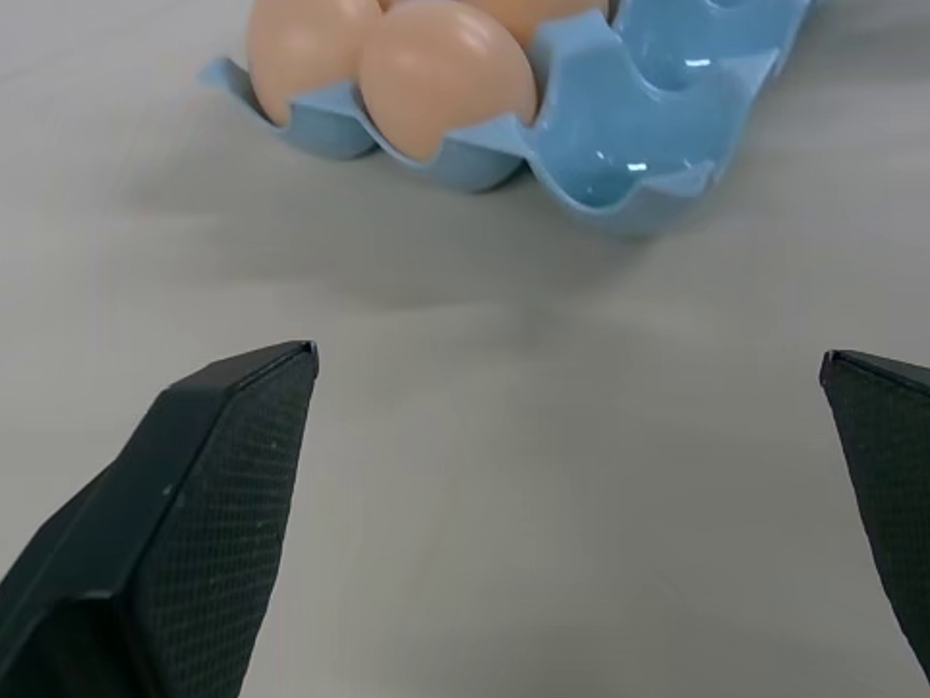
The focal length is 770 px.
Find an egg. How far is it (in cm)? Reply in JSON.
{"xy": [443, 68], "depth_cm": 18.5}
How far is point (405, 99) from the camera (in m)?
0.188
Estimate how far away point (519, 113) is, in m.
0.192
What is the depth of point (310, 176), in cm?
23.3
